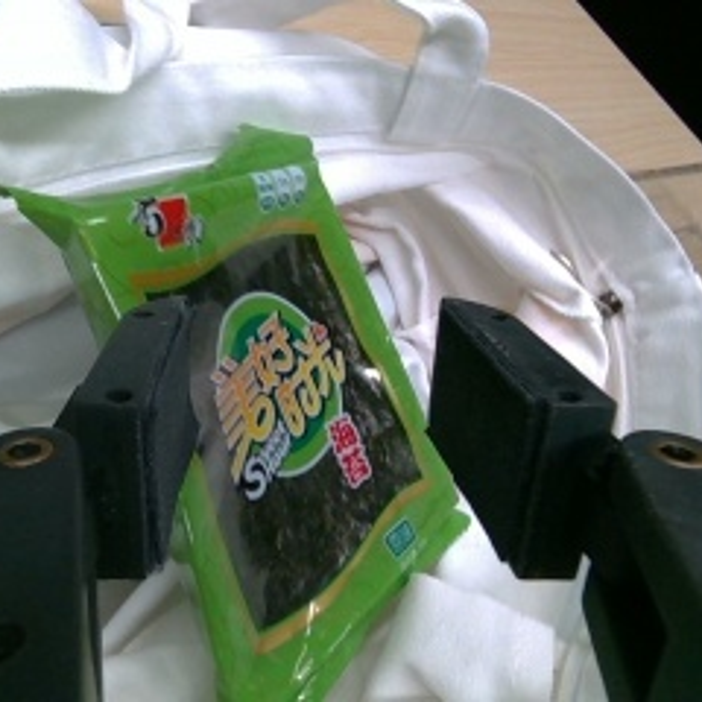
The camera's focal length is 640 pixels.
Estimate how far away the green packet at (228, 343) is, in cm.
16.6
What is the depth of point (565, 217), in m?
0.245
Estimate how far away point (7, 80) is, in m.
0.130
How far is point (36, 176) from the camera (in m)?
0.167
